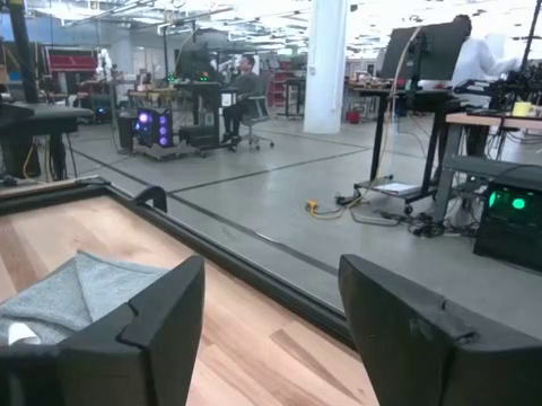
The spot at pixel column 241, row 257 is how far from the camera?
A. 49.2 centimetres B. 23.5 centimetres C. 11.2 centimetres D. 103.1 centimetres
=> A.
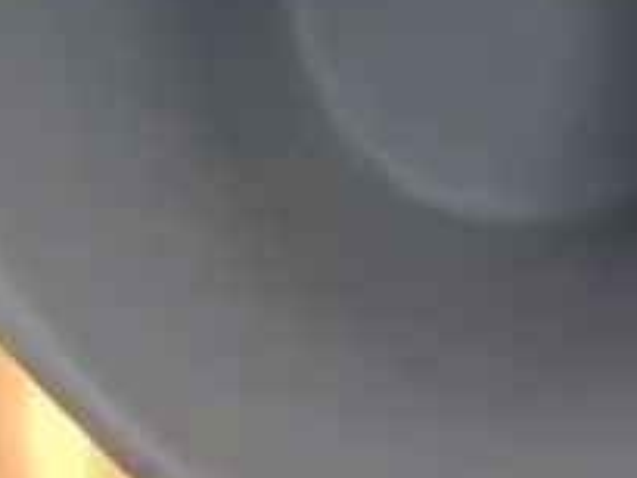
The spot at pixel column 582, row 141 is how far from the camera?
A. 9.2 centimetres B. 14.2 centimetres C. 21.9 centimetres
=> B.
